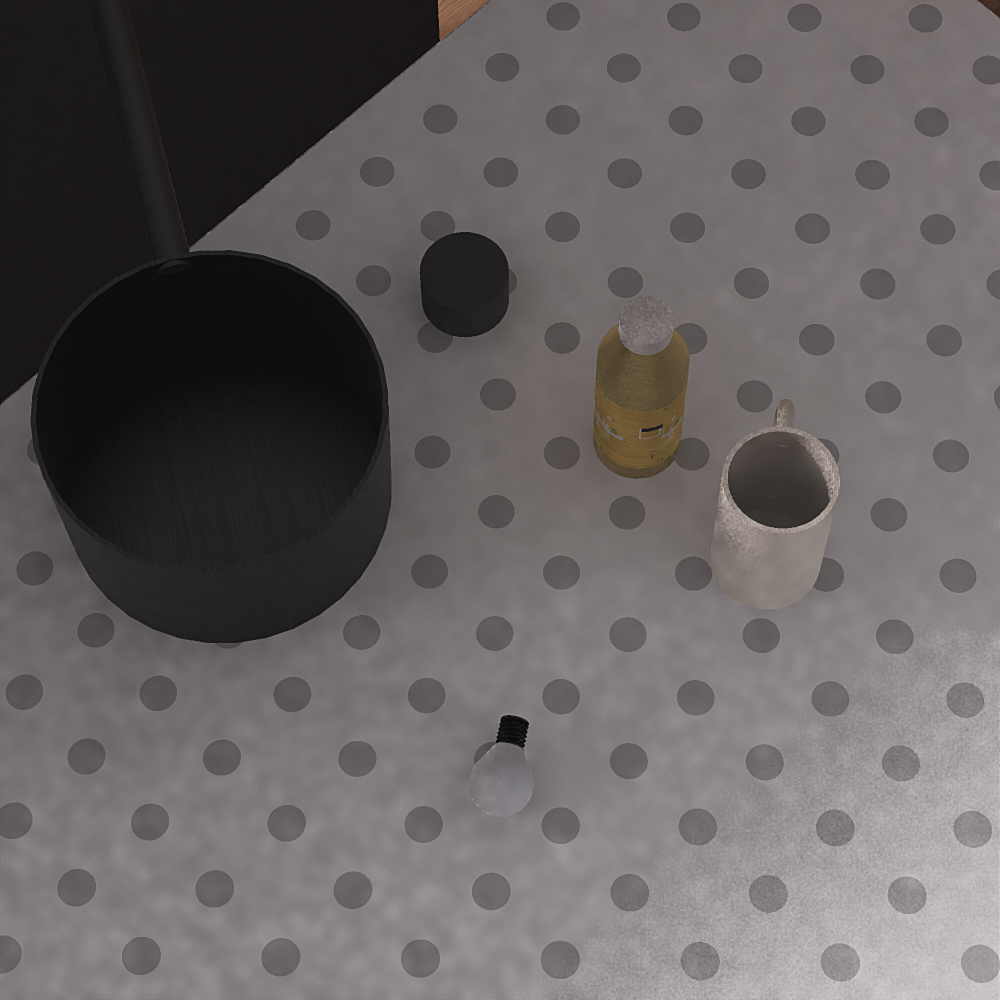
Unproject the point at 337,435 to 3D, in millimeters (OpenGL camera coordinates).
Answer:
(-97, 39, -1706)

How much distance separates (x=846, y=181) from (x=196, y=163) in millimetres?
783

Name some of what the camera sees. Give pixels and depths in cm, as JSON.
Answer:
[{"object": "mug", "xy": [775, 496], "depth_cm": 166.6}, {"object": "pot", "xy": [210, 418], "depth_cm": 171.2}]

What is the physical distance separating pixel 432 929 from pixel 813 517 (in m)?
0.33

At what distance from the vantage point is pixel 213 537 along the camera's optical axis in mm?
1680

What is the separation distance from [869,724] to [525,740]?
199 mm

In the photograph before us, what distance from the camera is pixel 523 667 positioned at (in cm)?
164.9

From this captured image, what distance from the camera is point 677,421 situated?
1.65 m

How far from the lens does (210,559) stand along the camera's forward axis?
167.4cm

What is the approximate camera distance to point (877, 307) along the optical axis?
1743 millimetres

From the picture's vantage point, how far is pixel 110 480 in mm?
1695

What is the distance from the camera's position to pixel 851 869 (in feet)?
5.24

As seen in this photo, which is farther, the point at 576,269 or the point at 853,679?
the point at 576,269

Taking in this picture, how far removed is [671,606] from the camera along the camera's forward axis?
166.4cm

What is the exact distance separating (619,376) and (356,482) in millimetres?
190

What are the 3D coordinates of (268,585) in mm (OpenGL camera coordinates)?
(-129, -48, -1586)

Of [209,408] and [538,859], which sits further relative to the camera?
[209,408]
